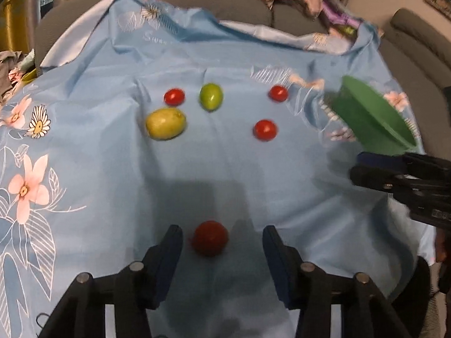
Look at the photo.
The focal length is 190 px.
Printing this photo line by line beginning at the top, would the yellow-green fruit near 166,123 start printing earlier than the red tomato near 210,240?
yes
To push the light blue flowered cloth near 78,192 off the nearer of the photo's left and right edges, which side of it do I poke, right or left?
right
